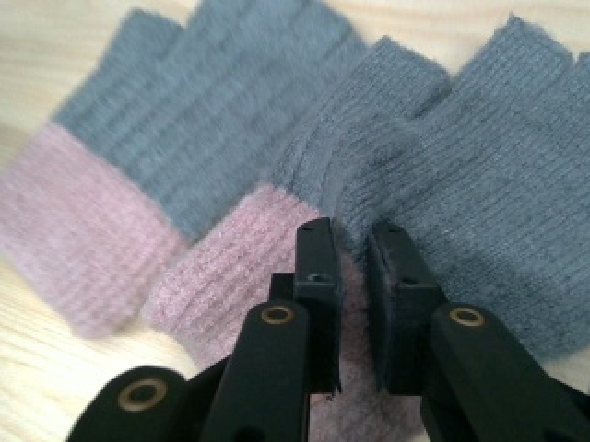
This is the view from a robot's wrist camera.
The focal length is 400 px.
[request] Depth-wise, the surface at x=94, y=172 or the surface at x=224, y=240: which comes first? Answer in a sentence.
[reply] Comparing the surface at x=94, y=172 with the surface at x=224, y=240, the nearer to the camera is the surface at x=224, y=240.
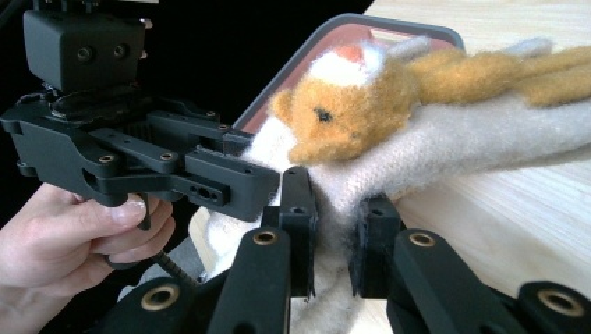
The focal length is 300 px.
[request] Depth-wise, the surface at x=98, y=132 or the surface at x=565, y=280: which comes first? Answer in a sentence.
[reply] Comparing the surface at x=98, y=132 with the surface at x=565, y=280, the nearer to the camera is the surface at x=98, y=132.
